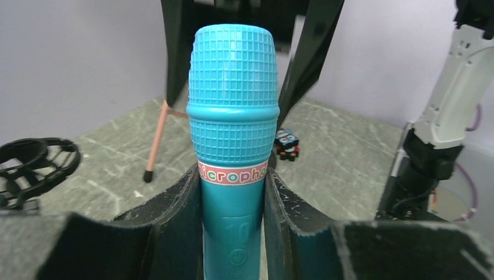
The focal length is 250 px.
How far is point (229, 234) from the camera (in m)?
0.125
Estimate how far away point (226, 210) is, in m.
0.121
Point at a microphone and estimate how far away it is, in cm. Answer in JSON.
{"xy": [232, 105], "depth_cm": 10.5}
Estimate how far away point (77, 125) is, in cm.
64.9
